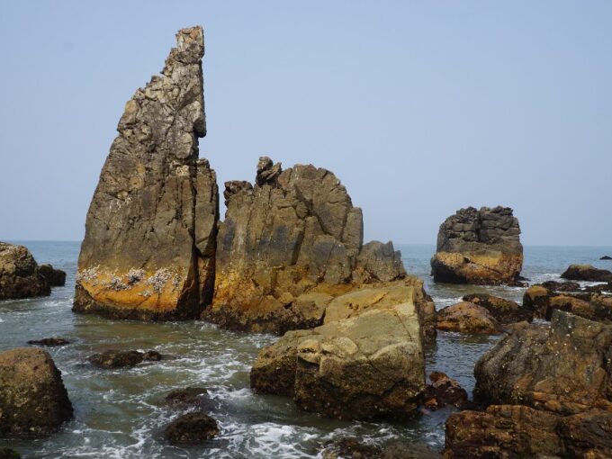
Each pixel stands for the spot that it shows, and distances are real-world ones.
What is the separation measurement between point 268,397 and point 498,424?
6648 millimetres

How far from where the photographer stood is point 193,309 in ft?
92.2

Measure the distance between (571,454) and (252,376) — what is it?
893cm

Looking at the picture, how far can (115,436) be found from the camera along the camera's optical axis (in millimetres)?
12234

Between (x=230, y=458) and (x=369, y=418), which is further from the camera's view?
(x=369, y=418)

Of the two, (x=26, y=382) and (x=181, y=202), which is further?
(x=181, y=202)

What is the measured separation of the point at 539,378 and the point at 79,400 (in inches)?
496

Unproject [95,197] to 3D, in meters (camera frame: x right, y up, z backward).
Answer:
(-12.29, 1.87, -29.86)

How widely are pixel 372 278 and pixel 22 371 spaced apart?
58.3ft

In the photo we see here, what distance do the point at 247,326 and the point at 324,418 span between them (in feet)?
40.6

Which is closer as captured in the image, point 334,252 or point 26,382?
point 26,382

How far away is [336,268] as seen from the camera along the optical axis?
1052 inches

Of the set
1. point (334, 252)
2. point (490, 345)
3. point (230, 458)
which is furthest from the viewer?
point (334, 252)

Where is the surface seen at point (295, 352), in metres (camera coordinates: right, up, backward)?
(-0.31, -3.67, -15.16)

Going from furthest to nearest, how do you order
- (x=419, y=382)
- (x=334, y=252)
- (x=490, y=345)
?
1. (x=334, y=252)
2. (x=490, y=345)
3. (x=419, y=382)

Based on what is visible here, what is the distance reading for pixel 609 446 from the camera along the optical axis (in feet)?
32.4

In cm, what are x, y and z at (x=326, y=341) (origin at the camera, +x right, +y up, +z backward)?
(57, -314, -1420)

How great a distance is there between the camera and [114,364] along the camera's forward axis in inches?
710

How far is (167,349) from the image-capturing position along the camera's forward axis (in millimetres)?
20937

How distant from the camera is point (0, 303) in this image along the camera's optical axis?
3286 centimetres

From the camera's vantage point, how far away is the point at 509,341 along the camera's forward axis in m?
14.7

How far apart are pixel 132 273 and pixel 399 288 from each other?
15.0 m

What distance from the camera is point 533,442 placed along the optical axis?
1065 centimetres
